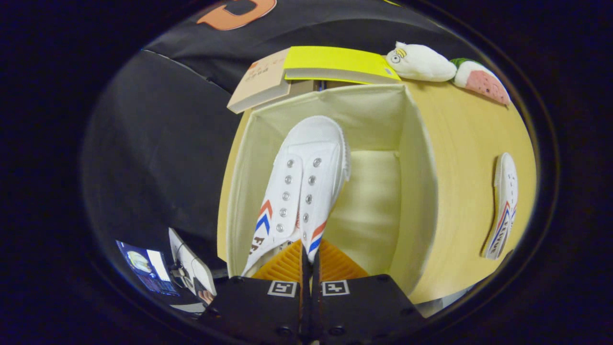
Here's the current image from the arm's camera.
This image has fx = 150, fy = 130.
How far is the point at [236, 272] from where the picture was taken? Answer in cm.
about 13.5 centimeters
How far is the white shoe at [299, 191] from where the picture was taken? Answer in cm.
about 13.2 centimeters
How far is the point at [379, 68] from where the picture was taken? Answer in cm.
about 24.5 centimeters
How far is the point at [391, 173] from where the picture was taken? Answer in cm.
about 23.1 centimeters
How far is the point at [431, 155] from where the picture was taken? Answer in cm.
about 9.0 centimeters
How far is the point at [388, 143] from where the picture was taken? Answer in cm.
about 21.8 centimeters
Which is closer to where the photo was taken from, the point at [261, 124] or the point at [219, 172]?
the point at [261, 124]
